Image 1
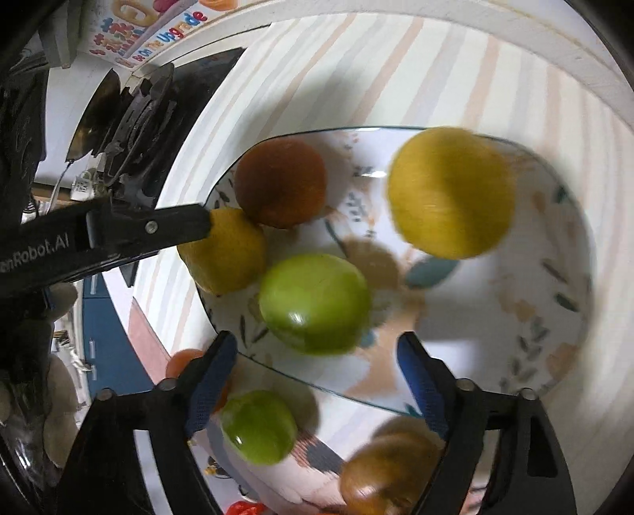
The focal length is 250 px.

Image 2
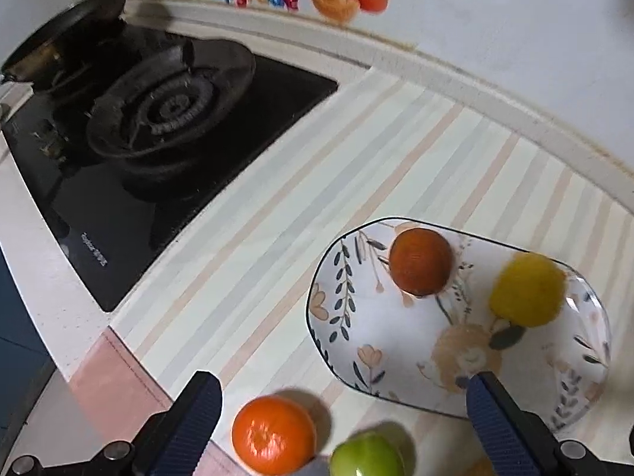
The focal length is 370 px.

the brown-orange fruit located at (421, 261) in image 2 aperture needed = 0.052 m
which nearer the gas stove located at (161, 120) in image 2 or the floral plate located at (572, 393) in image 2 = the floral plate
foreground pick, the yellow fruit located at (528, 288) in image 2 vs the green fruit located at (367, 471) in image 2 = the green fruit
